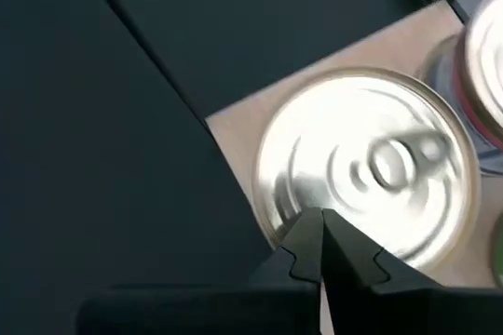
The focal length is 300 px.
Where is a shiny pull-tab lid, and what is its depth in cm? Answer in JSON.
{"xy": [408, 154], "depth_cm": 11.2}
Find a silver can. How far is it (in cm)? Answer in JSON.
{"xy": [366, 154], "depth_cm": 11.1}
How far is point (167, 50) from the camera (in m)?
0.23
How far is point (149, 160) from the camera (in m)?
0.22
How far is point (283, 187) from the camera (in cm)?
10.9
